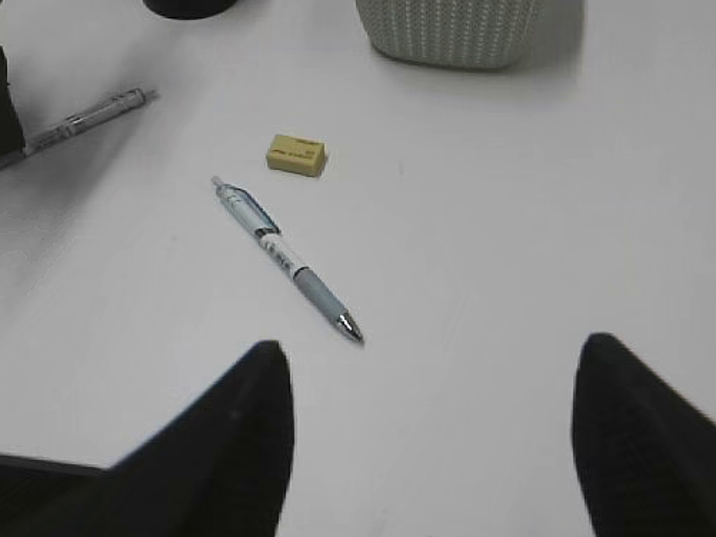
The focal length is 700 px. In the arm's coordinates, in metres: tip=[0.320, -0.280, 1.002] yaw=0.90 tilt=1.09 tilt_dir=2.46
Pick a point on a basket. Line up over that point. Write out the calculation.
Basket: pixel (456, 7)
Where the gripper would land: below the picture
Gap right in the picture ≈ 0.023 m
Gap up in the picture ≈ 0.351 m
Picture right, in the arm's axes = (cos(yaw), sin(yaw)) = (cos(0.90), sin(0.90)) = (0.622, 0.783)
Picture up, in the arm's axes = (-sin(yaw), cos(yaw)) = (-0.783, 0.622)
Move = gap right × picture right + gap up × picture up = 0.023 × (0.622, 0.783) + 0.351 × (-0.783, 0.622) = (-0.261, 0.236) m
Target = tip + move = (0.320, -0.280) + (-0.261, 0.236) = (0.059, -0.044) m
Distance to move = √((-0.261)² + 0.236²) = 0.352 m
Already lined up (within 0.02 m)? 0.352 ≥ 0.02, so no
